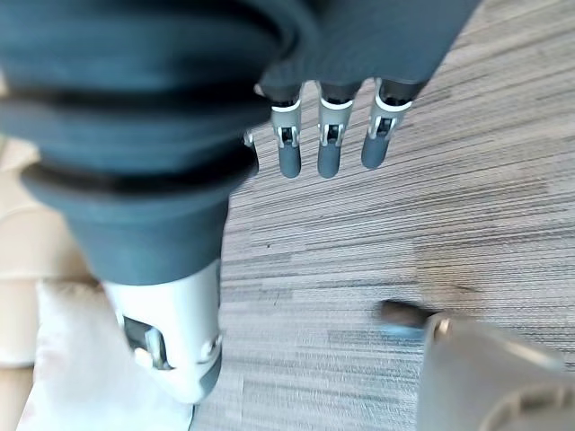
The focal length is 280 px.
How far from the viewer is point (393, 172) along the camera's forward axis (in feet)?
2.19

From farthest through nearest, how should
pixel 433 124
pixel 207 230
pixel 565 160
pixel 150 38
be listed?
1. pixel 433 124
2. pixel 565 160
3. pixel 207 230
4. pixel 150 38

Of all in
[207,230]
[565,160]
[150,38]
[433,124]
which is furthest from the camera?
[433,124]

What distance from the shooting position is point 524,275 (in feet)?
1.70

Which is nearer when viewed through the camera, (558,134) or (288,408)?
(558,134)

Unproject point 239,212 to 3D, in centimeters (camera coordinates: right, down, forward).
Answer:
(-10.9, -5.9, 88.9)

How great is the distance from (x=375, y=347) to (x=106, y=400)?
0.61 m

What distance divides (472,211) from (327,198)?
12.25 inches

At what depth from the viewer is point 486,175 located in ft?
1.89

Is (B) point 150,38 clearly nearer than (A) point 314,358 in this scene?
Yes

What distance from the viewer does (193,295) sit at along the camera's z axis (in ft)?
0.23

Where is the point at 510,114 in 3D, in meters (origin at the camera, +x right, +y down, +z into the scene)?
(0.481, -0.238, 0.574)

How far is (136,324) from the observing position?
72mm

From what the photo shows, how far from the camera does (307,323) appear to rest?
2.295 feet

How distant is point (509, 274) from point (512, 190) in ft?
0.53

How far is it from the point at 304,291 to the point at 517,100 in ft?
2.01

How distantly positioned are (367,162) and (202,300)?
0.13 m

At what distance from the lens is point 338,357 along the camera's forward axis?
2.130 feet

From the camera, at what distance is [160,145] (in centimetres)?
4.4

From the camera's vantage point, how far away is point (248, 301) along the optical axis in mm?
798

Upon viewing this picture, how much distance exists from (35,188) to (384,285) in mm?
658

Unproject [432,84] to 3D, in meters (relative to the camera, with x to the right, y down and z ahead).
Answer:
(0.371, -0.343, 0.664)

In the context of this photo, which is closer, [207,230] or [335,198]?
[207,230]
